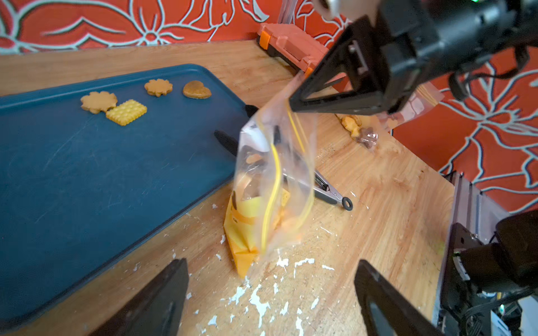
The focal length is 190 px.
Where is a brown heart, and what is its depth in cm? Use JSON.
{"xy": [195, 90], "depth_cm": 36.8}
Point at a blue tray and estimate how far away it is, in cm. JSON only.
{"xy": [98, 182], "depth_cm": 23.2}
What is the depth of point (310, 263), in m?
0.261
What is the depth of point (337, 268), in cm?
26.8
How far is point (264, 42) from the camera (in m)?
0.583
